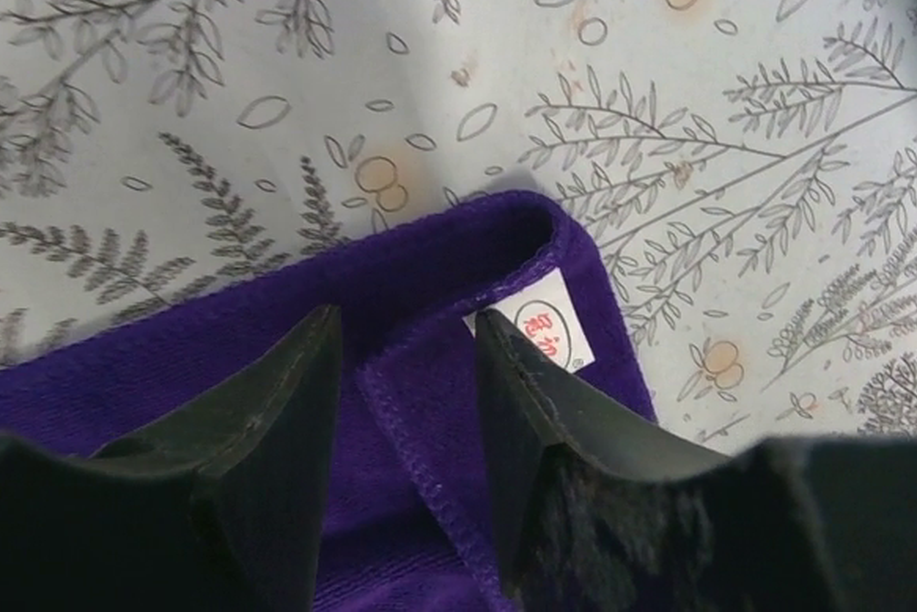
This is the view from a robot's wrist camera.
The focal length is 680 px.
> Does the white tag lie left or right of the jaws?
Right.
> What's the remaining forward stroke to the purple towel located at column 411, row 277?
Roughly 9 mm.
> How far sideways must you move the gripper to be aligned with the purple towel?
Right 1 mm.
